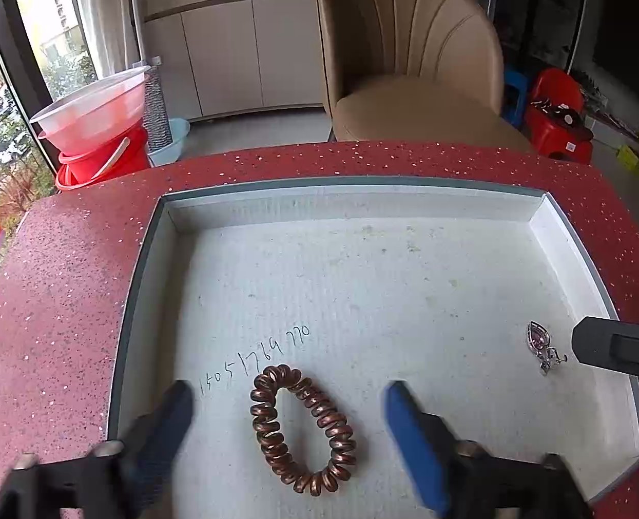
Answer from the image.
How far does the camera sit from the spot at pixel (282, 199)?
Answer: ~199 mm
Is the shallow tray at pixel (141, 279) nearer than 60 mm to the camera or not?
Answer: nope
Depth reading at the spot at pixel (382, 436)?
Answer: ~130 mm
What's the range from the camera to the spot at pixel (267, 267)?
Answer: ~188 mm
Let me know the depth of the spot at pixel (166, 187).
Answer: ~247 mm
